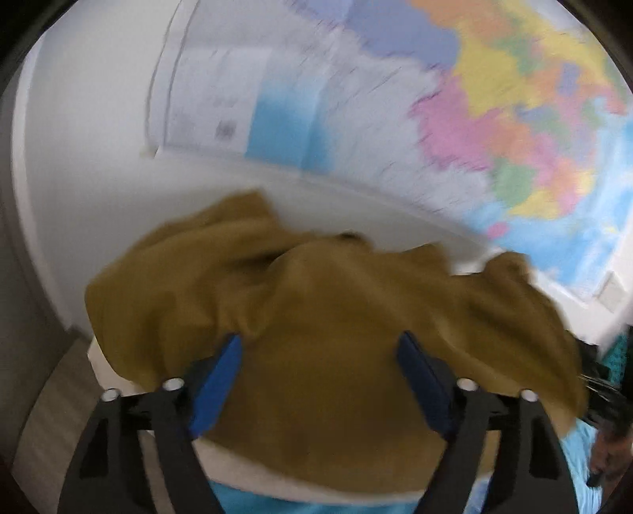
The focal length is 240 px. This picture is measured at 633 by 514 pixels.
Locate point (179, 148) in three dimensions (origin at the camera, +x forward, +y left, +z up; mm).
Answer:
(258, 184, 163)

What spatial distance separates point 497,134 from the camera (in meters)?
0.202

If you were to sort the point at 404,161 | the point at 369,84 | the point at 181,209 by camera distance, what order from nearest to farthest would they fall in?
the point at 369,84, the point at 404,161, the point at 181,209

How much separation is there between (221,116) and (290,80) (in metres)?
0.092

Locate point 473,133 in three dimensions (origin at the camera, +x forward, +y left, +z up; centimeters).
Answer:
(20.9, -18.6, 16.3)

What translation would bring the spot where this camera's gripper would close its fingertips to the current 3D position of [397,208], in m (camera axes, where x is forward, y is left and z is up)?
(0.156, -0.101, 0.113)

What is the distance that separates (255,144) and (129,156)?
0.721 feet

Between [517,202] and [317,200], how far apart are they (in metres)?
0.289

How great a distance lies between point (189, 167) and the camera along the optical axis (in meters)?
0.276

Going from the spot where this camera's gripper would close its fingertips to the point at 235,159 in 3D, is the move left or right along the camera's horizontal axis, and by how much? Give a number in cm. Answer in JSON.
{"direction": "left", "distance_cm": 10.1}

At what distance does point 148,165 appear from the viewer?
0.273 meters

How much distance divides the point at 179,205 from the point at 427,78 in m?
0.366

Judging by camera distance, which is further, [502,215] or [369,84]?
[502,215]

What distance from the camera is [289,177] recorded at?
27.8 centimetres

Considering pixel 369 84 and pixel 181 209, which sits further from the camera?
pixel 181 209

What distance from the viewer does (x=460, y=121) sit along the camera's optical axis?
20.5 centimetres

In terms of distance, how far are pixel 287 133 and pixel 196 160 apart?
129 millimetres

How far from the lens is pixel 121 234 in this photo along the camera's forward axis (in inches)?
13.87

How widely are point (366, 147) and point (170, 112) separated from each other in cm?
25.7

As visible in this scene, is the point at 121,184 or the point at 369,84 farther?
the point at 121,184

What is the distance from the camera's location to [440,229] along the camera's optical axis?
29.4 centimetres

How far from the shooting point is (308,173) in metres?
0.273

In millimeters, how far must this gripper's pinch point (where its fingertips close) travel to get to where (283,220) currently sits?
212

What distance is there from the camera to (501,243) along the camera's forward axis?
291 mm

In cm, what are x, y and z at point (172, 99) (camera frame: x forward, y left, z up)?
(21.4, 18.6, 22.0)

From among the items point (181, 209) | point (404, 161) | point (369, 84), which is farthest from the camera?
point (181, 209)
